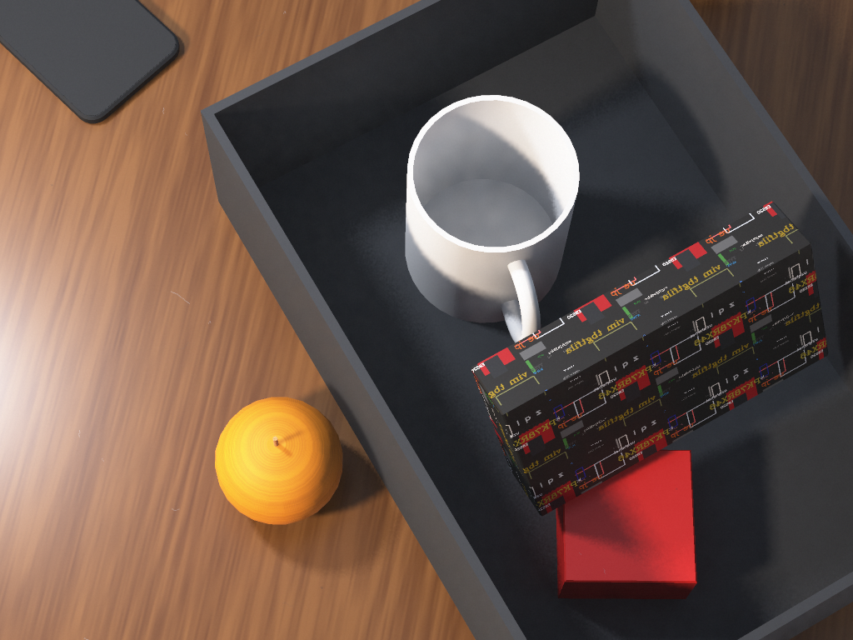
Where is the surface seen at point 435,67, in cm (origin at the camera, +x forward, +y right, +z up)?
(112.7, 0.5, 14.5)

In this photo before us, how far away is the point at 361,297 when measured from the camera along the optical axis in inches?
44.09

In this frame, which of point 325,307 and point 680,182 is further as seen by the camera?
point 680,182

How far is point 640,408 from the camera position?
1.00 meters

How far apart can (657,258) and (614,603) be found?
20.4 centimetres

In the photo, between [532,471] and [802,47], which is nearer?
[532,471]

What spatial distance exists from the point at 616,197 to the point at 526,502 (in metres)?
0.19

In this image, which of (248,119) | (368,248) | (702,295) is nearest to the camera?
(702,295)

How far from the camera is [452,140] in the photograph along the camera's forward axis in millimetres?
1081

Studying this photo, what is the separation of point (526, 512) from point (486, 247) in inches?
6.24

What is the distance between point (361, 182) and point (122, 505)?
0.764ft

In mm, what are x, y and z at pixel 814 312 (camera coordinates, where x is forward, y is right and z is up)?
(1011, 200, 4)

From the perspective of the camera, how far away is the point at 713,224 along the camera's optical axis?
1140 millimetres

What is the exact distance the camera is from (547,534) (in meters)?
1.07

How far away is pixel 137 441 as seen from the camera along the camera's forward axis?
109.1cm

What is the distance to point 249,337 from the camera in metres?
1.11

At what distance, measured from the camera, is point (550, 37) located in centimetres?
117.8
